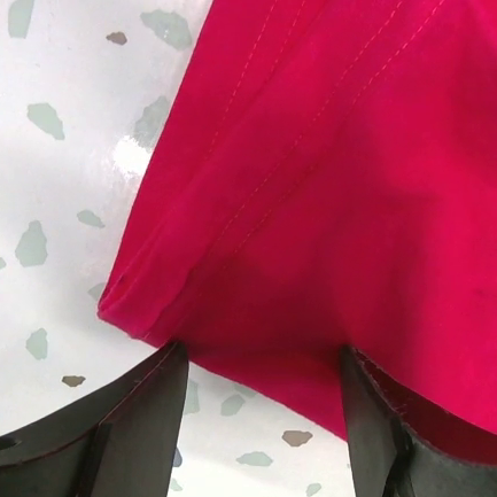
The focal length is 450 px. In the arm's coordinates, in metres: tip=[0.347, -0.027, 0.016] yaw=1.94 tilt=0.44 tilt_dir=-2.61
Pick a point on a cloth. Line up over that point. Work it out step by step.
Cloth: pixel (405, 180)
Going straight down, the gripper lands at: (262, 351)
Error right in the image ≈ 0.041 m
Error up in the image ≈ 0.057 m
Image right, in the arm's axes = (cos(yaw), sin(yaw)) = (cos(1.94), sin(1.94)) = (-0.361, 0.933)
Image up, in the arm's axes = (-sin(yaw), cos(yaw)) = (-0.933, -0.361)
Move = error right × image right + error up × image up = 0.041 × (-0.361, 0.933) + 0.057 × (-0.933, -0.361) = (-0.068, 0.018) m
Goal = tip + move = (0.347, -0.027) + (-0.068, 0.018) = (0.279, -0.009) m
Distance to move = √((-0.068)² + 0.018²) = 0.070 m
Lined up before moving (within 0.02 m)? 0.070 ≥ 0.02, so no
